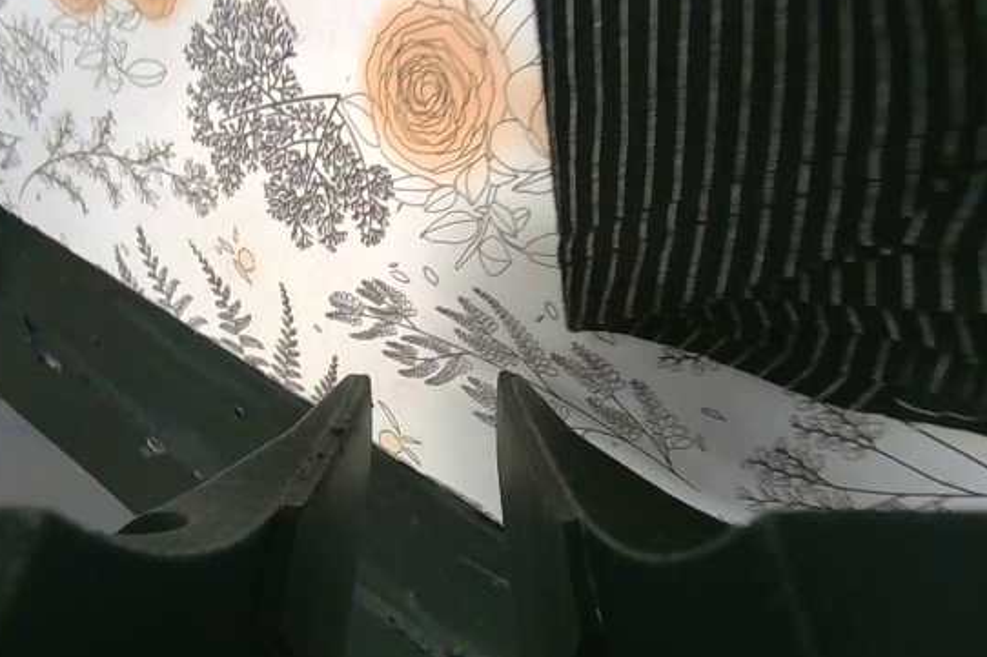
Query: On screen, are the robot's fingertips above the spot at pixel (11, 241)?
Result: No.
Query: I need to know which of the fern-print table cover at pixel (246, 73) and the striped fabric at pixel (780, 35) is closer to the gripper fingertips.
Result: Considering the fern-print table cover at pixel (246, 73) and the striped fabric at pixel (780, 35), the one nearest the gripper tips turns out to be the striped fabric.
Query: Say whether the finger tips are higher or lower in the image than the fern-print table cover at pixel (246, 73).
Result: The finger tips are lower in the image.
